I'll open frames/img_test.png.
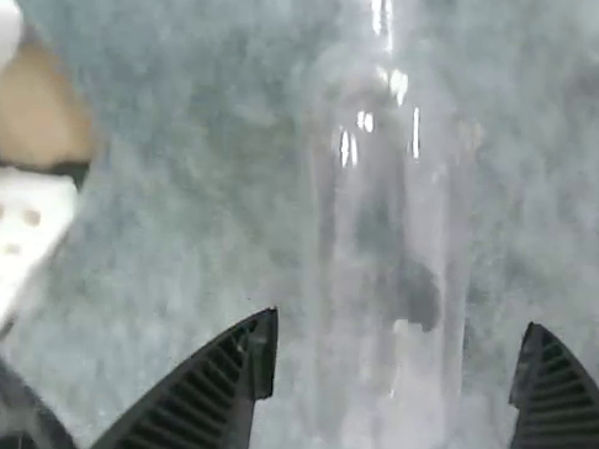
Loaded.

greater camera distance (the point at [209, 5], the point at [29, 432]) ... The point at [29, 432].
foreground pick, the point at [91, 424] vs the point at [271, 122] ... The point at [271, 122].
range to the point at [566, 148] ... 0.15 m.
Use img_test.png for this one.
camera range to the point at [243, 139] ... 0.15 m.
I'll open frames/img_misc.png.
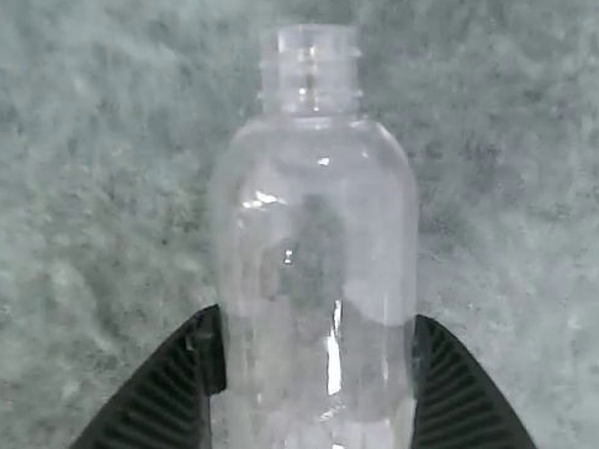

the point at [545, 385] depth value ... 0.17 m.
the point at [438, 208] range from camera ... 0.16 m.
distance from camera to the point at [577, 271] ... 0.17 m.
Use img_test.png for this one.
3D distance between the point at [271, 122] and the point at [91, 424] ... 0.11 m.
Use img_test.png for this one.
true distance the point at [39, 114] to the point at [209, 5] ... 0.05 m.
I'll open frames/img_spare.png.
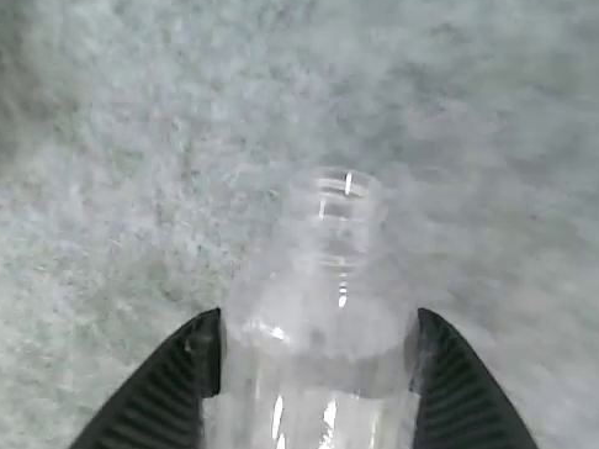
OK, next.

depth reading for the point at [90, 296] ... 0.18 m.
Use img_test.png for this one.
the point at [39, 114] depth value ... 0.15 m.
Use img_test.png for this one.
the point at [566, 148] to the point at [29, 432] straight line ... 0.19 m.
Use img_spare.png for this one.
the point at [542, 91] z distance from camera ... 0.14 m.
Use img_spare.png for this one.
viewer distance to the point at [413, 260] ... 0.17 m.
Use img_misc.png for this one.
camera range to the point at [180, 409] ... 0.10 m.
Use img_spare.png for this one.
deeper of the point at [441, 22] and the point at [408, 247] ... The point at [408, 247].
